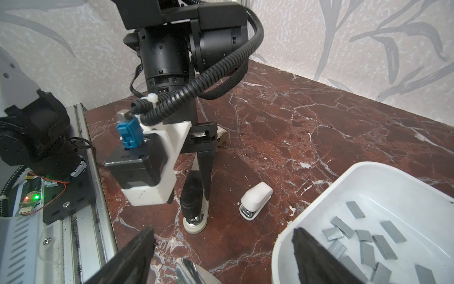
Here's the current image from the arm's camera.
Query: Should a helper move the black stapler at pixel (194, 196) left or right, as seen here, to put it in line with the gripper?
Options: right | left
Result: right
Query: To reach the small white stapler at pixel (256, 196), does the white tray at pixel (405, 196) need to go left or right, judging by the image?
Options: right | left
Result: left
